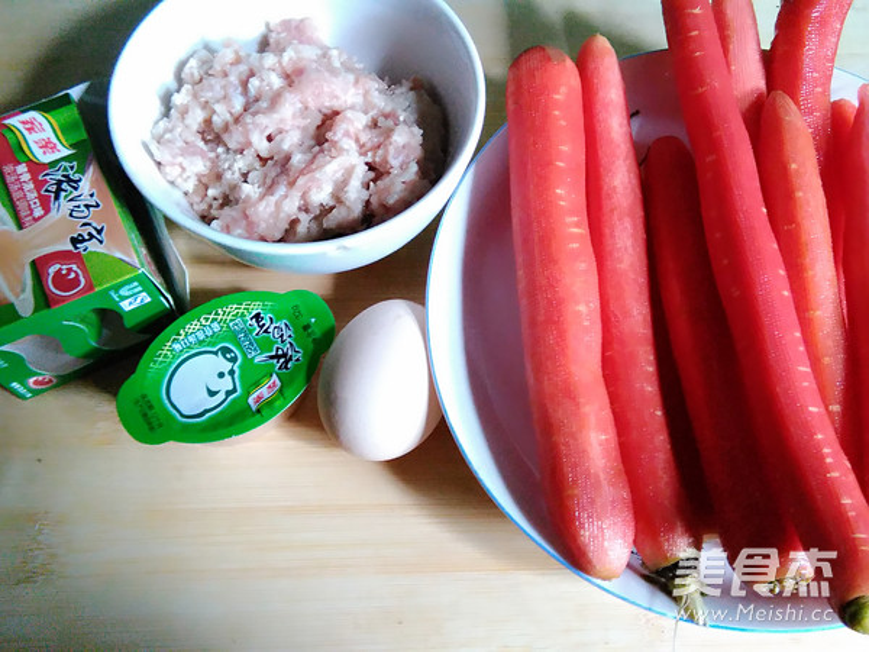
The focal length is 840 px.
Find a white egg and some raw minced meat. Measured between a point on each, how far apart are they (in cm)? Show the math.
White egg: at (380, 383), depth ~ 27.6 cm
Raw minced meat: at (296, 138), depth ~ 29.4 cm
Gap across the image ~ 9.0 cm
Depth gap = 29.4 - 27.6 = 1.8 cm
Distance = sqrt(gap across the image**2 + depth gap**2) = sqrt(9.0**2 + 1.8**2) = 9.2 cm
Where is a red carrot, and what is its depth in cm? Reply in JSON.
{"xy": [629, 313], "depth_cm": 28.9}
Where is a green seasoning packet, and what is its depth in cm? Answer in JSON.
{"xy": [228, 368], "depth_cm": 28.7}
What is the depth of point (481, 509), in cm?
29.8
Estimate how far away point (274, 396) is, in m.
0.284
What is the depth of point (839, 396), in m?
0.275
